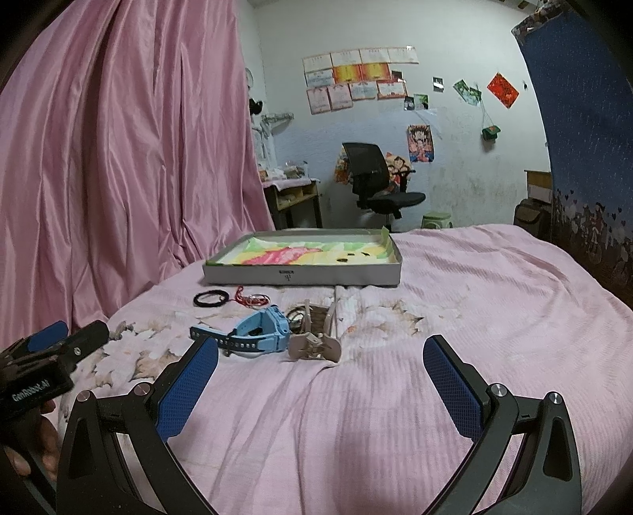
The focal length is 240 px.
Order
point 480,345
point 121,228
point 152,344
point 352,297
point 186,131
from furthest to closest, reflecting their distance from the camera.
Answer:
point 186,131
point 121,228
point 352,297
point 152,344
point 480,345

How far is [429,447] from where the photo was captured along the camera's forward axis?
0.357 feet

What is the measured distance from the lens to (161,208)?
26.81 inches

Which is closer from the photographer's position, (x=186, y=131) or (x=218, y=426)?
(x=218, y=426)

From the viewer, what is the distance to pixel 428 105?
174.1 cm

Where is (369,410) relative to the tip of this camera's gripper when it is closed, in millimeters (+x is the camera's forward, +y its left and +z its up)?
(18, -35, -64)

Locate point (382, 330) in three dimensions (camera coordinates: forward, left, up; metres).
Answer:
(0.251, -0.069, -0.069)

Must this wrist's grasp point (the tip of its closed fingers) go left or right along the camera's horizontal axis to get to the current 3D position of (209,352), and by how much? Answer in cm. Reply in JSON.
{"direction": "left", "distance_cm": 5.1}

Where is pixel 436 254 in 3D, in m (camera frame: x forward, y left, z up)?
(0.428, -0.228, 0.023)

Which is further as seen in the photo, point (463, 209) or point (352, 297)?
point (463, 209)

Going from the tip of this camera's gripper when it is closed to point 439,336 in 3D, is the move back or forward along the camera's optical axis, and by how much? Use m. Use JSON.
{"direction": "back", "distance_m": 0.032}

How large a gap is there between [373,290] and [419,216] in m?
2.069

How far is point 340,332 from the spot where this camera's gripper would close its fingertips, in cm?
13.7

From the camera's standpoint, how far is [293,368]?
0.681ft

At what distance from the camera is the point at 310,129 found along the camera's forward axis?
6.793 ft

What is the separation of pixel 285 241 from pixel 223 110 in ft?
3.570

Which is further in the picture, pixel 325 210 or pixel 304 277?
pixel 325 210

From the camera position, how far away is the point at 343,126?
200.0 cm

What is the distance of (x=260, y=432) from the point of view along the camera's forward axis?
0.141m

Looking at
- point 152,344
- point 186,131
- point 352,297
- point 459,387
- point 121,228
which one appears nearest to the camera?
point 459,387

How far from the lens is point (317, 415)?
0.504ft

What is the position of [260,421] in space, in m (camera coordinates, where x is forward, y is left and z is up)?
(0.149, 0.042, -0.113)

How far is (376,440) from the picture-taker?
4.90 inches

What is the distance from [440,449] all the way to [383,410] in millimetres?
52

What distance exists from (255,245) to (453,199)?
210.6 centimetres

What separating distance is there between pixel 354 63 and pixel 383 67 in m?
0.286
